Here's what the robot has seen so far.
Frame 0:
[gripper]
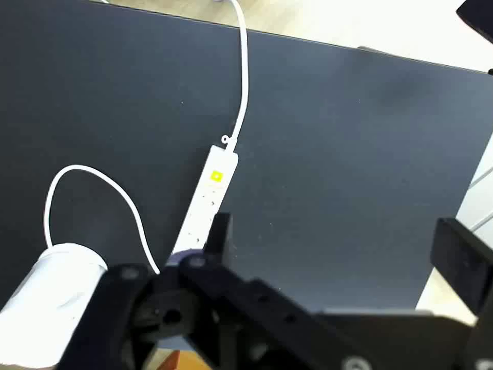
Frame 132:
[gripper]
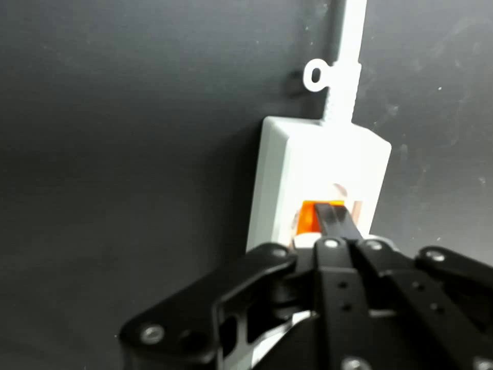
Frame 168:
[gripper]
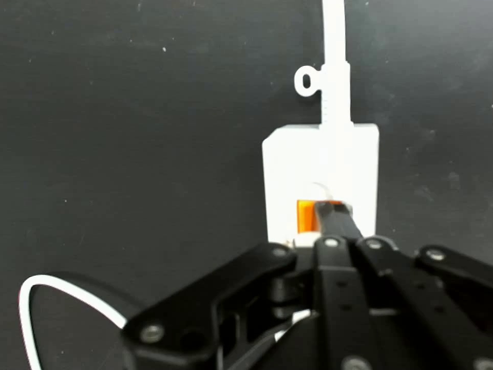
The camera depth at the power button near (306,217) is 6.7 in.
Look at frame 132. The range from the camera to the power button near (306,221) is 6.7 in.
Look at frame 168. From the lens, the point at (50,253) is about 11.9 in away.
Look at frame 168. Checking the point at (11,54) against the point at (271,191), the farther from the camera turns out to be the point at (11,54).
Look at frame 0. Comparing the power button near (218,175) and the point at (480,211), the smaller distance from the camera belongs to the power button near (218,175).
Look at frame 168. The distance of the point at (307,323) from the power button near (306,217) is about 3.2 in.
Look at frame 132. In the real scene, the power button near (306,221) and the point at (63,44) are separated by 5.0 in, point to point.
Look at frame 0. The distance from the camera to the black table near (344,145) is 26.4 in.
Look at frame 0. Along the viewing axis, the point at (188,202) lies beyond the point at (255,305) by 24.5 in.
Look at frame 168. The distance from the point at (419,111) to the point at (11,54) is 10.0 in.
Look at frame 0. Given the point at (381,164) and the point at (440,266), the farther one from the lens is the point at (381,164).
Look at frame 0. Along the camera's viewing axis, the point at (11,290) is 30.8 in out.
